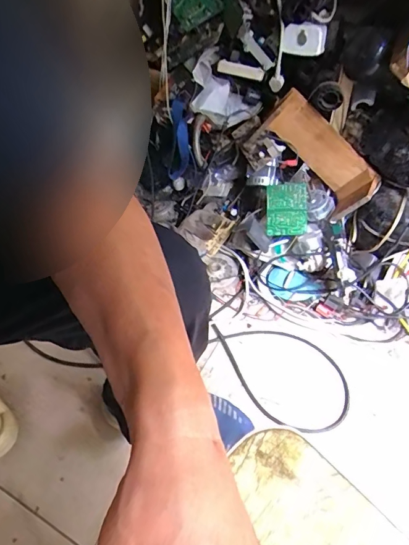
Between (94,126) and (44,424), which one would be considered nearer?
(44,424)

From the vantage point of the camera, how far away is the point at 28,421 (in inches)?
31.04

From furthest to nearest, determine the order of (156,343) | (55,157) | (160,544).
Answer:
(55,157) → (156,343) → (160,544)

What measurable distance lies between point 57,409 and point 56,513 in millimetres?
184

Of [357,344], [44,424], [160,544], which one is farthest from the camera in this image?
[357,344]

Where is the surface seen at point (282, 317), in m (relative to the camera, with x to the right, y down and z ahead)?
(0.182, 0.105, 0.945)

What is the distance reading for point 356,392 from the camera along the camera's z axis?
0.84 metres

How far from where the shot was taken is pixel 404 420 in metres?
0.81

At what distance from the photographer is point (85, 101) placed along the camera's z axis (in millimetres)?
974

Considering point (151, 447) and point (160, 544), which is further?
point (151, 447)

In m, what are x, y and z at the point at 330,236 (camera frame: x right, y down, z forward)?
(0.309, -0.087, 0.988)

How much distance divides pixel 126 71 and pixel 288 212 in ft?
1.90

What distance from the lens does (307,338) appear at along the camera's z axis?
0.91m

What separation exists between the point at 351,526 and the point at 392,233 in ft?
2.54

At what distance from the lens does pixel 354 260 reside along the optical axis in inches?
39.75

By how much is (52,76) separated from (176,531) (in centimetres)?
100.6

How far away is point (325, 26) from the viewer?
82.9 cm

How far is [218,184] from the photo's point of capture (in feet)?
3.60

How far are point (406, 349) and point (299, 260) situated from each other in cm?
31.3

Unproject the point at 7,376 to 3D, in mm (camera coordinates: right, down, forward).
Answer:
(-412, 217, 841)

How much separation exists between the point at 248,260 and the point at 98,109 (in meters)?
0.52

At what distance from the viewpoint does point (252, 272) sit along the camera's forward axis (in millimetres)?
1007
